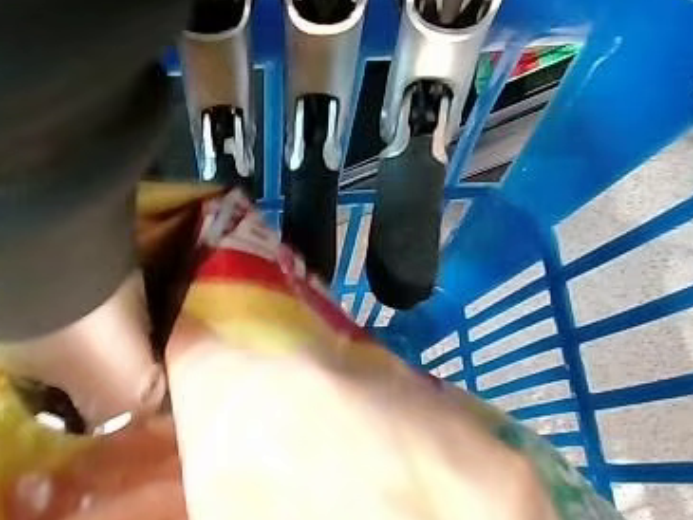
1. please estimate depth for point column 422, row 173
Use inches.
Looks like 5.3 in.
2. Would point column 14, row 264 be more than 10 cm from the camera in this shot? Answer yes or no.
No.
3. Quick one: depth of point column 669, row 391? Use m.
Point column 669, row 391 sits about 0.220 m away.
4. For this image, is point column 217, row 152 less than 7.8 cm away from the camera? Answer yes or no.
No.
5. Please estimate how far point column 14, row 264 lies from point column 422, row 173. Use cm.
It's about 8.8 cm.
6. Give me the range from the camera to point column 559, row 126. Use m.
Around 0.219 m.
